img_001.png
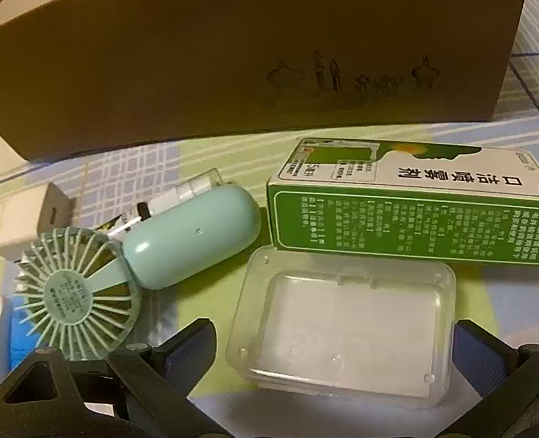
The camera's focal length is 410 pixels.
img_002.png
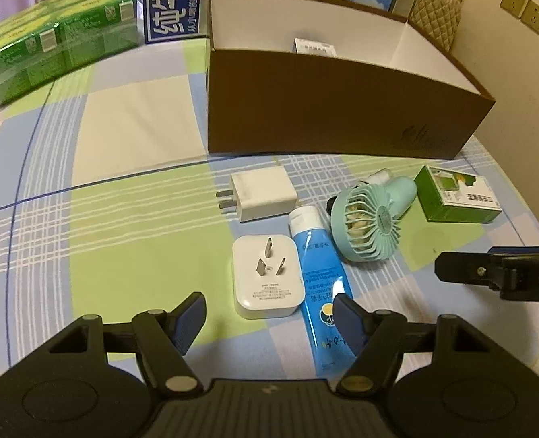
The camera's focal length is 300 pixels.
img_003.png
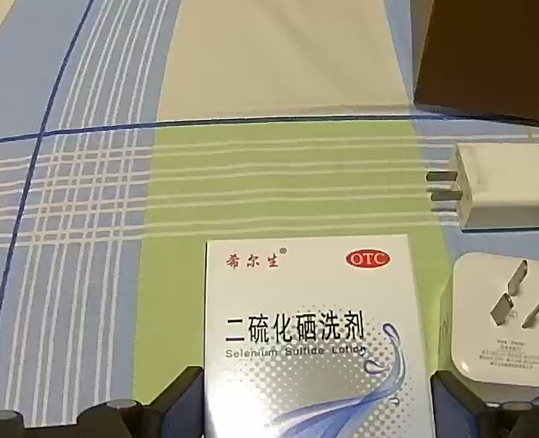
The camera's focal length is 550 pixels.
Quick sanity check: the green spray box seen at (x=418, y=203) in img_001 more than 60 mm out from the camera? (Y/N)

Y

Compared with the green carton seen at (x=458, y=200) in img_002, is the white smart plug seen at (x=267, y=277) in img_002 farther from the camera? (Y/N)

N

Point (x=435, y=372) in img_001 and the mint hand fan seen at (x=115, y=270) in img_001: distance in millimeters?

146 mm

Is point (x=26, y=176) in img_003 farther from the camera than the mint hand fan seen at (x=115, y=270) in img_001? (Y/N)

Y

